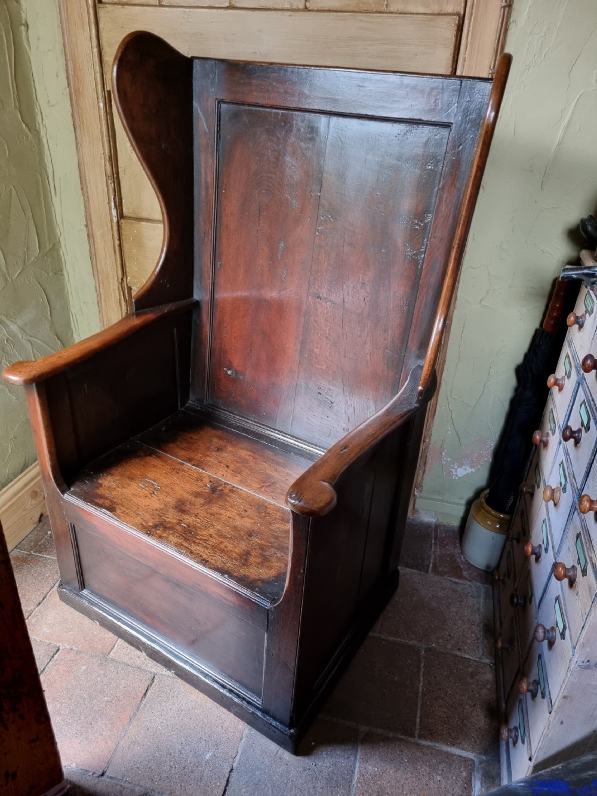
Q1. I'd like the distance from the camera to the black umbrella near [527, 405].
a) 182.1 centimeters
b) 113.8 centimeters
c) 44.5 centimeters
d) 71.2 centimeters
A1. a) 182.1 centimeters

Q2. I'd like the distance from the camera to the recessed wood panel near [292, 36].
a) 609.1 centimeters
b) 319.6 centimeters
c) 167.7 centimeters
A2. c) 167.7 centimeters

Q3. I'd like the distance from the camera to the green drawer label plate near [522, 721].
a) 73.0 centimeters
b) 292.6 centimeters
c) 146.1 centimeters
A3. c) 146.1 centimeters

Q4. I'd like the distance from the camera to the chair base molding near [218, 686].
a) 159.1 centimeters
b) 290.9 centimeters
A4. a) 159.1 centimeters

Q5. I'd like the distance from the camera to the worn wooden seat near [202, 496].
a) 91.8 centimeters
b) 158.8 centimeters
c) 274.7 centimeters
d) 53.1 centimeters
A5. b) 158.8 centimeters

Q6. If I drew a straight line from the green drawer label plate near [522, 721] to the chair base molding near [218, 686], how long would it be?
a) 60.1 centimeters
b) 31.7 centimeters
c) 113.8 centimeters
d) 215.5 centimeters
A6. a) 60.1 centimeters

